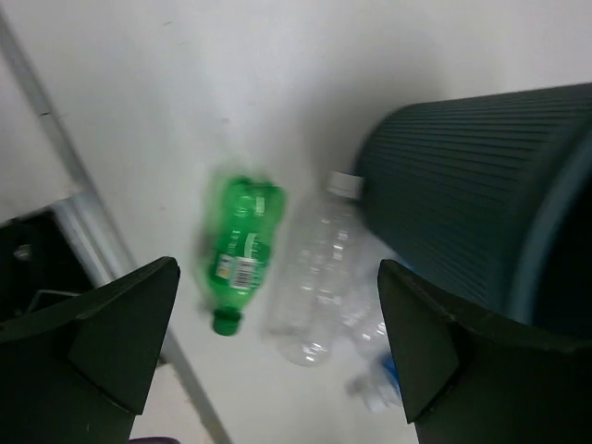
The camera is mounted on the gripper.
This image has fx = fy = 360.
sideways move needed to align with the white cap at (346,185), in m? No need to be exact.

Right: 0.06 m.

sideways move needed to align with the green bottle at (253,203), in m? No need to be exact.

Left: 0.03 m.

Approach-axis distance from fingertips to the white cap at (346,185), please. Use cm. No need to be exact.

Approximately 18 cm.

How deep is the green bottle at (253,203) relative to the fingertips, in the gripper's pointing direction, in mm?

Approximately 140 mm.

